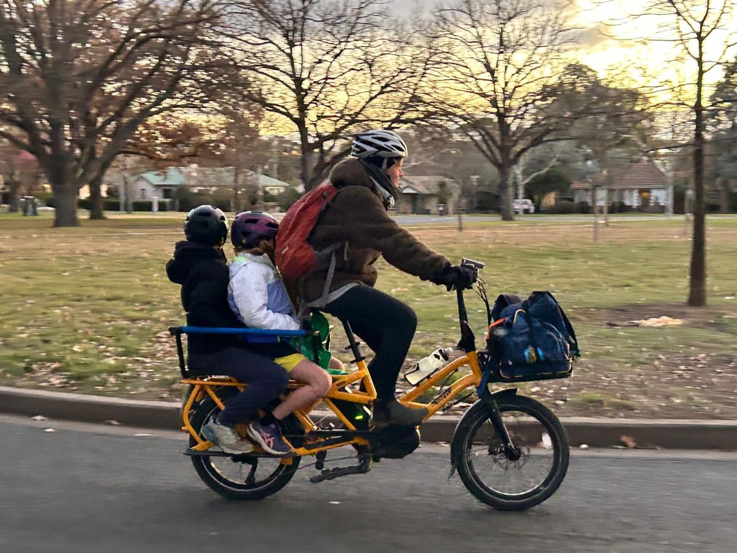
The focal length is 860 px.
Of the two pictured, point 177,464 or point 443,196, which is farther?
point 443,196

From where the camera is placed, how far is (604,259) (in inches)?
824

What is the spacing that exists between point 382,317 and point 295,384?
1.89ft

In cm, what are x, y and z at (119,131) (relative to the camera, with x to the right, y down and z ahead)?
(-893, -519, 3077)

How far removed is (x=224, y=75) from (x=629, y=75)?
28.2 ft

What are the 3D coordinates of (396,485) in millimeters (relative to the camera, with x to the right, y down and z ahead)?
(158, 1181, 4844)

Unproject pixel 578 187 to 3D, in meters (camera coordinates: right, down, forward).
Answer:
(18.84, -7.95, 76.81)

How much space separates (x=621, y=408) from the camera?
619 centimetres

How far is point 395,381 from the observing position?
446cm

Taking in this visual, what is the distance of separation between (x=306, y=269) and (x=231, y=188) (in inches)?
2565

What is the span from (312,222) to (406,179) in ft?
240

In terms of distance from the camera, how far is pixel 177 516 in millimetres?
4324

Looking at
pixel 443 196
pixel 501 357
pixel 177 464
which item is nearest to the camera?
pixel 501 357

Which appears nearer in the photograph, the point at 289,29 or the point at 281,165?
the point at 289,29

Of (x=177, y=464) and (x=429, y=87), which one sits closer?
(x=177, y=464)

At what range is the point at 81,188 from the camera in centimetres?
3969

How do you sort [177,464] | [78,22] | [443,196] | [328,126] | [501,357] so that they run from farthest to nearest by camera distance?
1. [443,196]
2. [328,126]
3. [78,22]
4. [177,464]
5. [501,357]

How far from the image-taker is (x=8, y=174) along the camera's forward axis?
68750 mm

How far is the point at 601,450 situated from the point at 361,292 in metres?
2.30

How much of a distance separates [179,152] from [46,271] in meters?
27.4

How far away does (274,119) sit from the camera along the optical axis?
21078mm

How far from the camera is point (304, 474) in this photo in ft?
16.4

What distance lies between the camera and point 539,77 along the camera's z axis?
102ft
